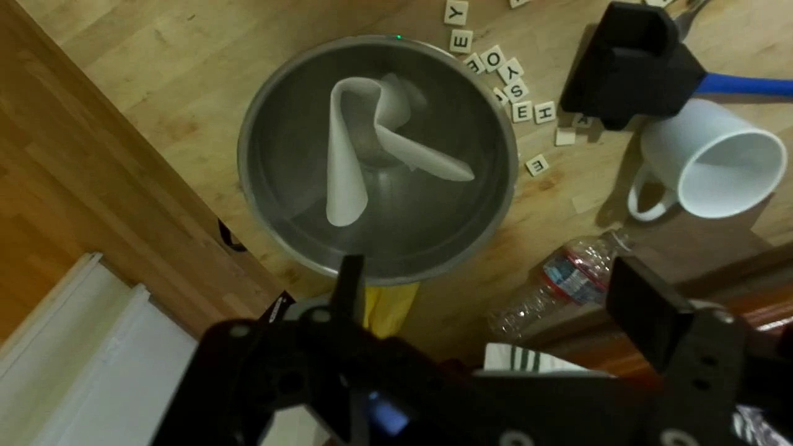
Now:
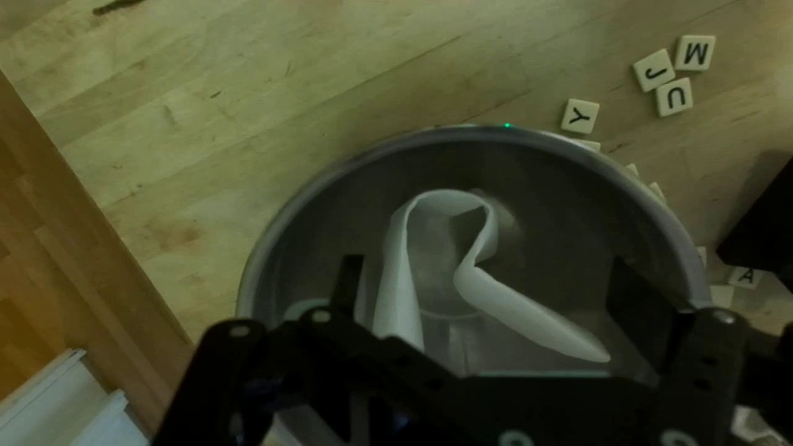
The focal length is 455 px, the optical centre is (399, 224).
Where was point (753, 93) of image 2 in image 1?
out of view
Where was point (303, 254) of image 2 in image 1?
[273, 129]
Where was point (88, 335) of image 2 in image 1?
[100, 239]
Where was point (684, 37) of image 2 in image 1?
out of view
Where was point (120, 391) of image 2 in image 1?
[141, 285]
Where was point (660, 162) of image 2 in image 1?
[516, 41]
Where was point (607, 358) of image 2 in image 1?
[472, 177]
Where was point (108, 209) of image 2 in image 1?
[127, 113]
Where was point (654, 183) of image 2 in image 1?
[513, 58]
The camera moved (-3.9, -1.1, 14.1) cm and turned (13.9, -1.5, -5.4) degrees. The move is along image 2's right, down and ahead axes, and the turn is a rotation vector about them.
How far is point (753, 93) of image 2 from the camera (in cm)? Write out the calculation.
Same point in image 1: out of view, so can't triangulate
Estimated depth ≈ 26.8 cm
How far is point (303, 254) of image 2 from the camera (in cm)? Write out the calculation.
Same point in image 1: (273, 129)
Lens distortion: small
Without the rotation = (273, 129) rotated by (-13.9, 1.5, 5.4) degrees = (293, 230)
Disparity in y = 230 − 254 = -24 px
Pixels from centre = 230 − 224 = 6 px
Depth = (focal length × move down − pixels from centre × move ahead) / disparity = (455 × (-1.1) − 6 × 14.1) / (-24) = (-500.5 − 84.6) / (-24) = -585.1 / (-24) = 24.4 cm
